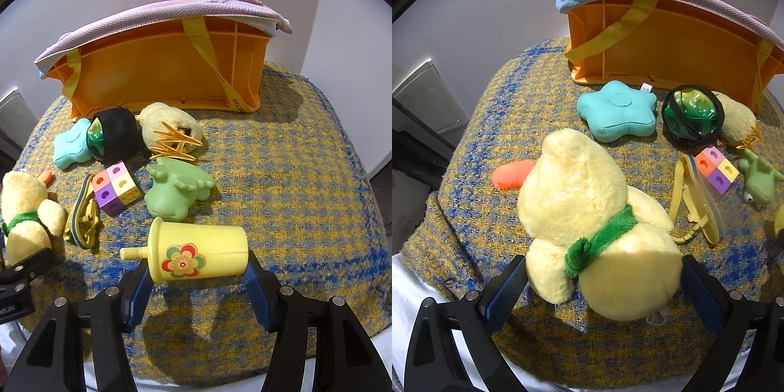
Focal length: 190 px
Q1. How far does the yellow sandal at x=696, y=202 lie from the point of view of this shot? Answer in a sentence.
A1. The estimated depth of the yellow sandal at x=696, y=202 from the camera is 13.0 centimeters.

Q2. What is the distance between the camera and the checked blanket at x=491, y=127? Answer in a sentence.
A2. The distance from the camera to the checked blanket at x=491, y=127 is 18.7 centimeters.

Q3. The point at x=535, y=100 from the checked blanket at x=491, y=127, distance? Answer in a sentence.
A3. The point at x=535, y=100 and the checked blanket at x=491, y=127 sit about 6.0 centimeters from each other.

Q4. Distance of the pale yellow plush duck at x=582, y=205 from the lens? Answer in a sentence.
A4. The photo places the pale yellow plush duck at x=582, y=205 at a depth of 9.0 centimeters.

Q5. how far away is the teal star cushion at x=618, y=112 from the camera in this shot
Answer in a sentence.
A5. In camera coordinates, the teal star cushion at x=618, y=112 has a depth of 15.2 centimeters.

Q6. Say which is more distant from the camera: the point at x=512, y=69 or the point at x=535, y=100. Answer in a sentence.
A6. For the point at x=512, y=69 versus the point at x=535, y=100, the deeper object is the point at x=512, y=69.

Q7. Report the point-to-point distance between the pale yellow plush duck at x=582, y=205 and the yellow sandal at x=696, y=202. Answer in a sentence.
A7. Measured point to point, the pale yellow plush duck at x=582, y=205 and the yellow sandal at x=696, y=202 are 9.7 centimeters apart.

